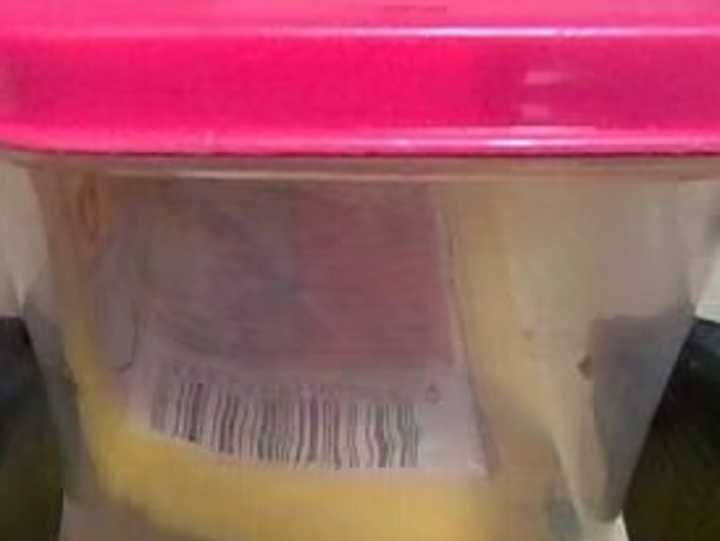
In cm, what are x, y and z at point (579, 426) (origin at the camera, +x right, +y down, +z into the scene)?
(1.8, 1.3, 9.0)

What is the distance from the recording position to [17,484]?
0.259 feet

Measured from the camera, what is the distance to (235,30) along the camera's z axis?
0.06m

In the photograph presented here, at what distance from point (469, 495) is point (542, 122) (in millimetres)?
43

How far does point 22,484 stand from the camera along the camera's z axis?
0.264 feet

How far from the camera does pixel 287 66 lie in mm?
63

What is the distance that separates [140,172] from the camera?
0.07 metres

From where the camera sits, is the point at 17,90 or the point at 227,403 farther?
the point at 227,403

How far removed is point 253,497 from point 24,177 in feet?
0.13

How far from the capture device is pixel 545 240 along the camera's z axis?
0.08m

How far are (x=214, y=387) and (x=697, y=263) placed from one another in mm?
40

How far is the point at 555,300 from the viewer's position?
0.08 metres

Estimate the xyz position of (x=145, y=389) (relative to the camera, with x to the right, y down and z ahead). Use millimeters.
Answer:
(-18, 10, 90)

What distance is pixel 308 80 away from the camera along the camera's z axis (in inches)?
2.51

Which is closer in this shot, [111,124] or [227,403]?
[111,124]

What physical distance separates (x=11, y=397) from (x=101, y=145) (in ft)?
0.09

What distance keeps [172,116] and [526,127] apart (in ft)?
0.07

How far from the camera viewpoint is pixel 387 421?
93 millimetres

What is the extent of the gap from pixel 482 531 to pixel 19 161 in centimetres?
5.8

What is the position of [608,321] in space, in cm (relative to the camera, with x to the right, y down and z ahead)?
(1.8, 0.4, 8.1)
